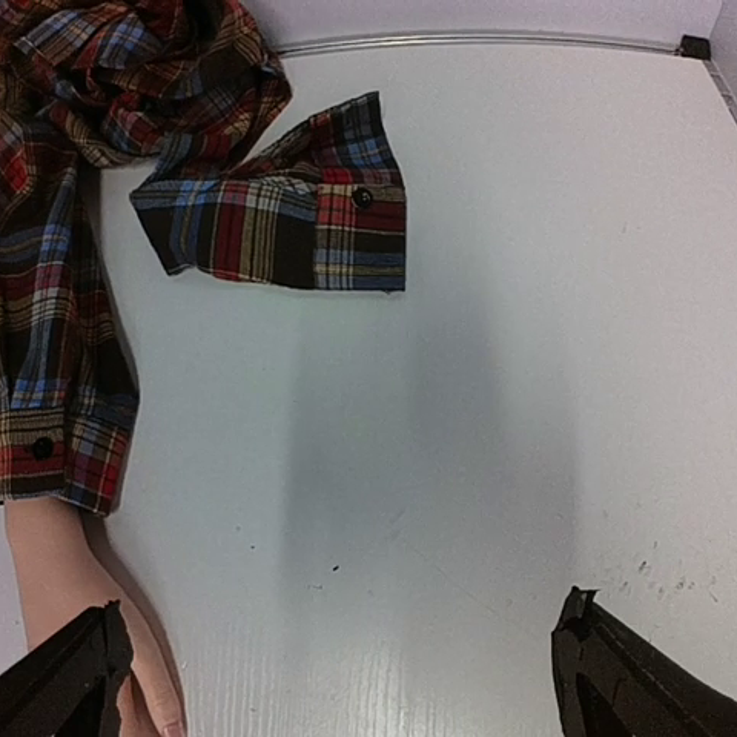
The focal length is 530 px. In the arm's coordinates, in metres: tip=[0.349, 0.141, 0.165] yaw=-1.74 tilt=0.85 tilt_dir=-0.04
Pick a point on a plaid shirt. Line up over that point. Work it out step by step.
Plaid shirt: pixel (69, 83)
Spot straight below the gripper: (399, 592)
Gap right in the image ~ -0.238 m
Gap up in the image ~ 0.358 m
Image right, in the arm's axes = (cos(yaw), sin(yaw)) = (cos(-1.74), sin(-1.74)) = (-0.168, -0.986)
Image up, in the arm's axes = (-sin(yaw), cos(yaw)) = (0.986, -0.168)
Move = gap right * image right + gap up * image up = -0.238 * (-0.168, -0.986) + 0.358 * (0.986, -0.168) = (0.393, 0.175) m
Goal = tip + move = (0.349, 0.141) + (0.393, 0.175) = (0.742, 0.316) m
Distance to move = sqrt(0.393**2 + 0.175**2) = 0.430 m
Lined up before the move (within 0.02 m)? 0.430 >= 0.02, so no
